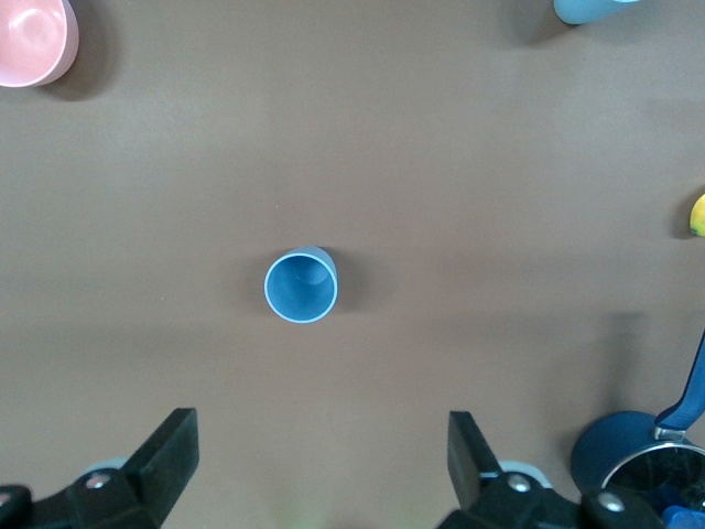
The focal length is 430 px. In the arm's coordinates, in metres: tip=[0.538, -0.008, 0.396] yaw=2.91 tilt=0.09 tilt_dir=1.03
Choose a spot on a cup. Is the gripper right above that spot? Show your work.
Cup: pixel (302, 278)
Where the gripper would land: (352, 251)
Offset right in the image: about -0.066 m
Offset up in the image: about -0.035 m
Image right, in the arm's axes = (cos(yaw), sin(yaw)) = (cos(2.91), sin(2.91)) = (-0.973, 0.230)
Image up, in the arm's axes = (-sin(yaw), cos(yaw)) = (-0.230, -0.973)
Move = offset right * image right + offset up * image up = -0.066 * (-0.973, 0.230) + (-0.035) * (-0.230, -0.973) = (0.072, 0.019) m
Goal = tip + move = (0.538, -0.008) + (0.072, 0.019) = (0.610, 0.011) m
Distance to move = sqrt(0.072^2 + 0.019^2) = 0.074 m
Lined up (within 0.02 m)? 0.074 >= 0.02, so no
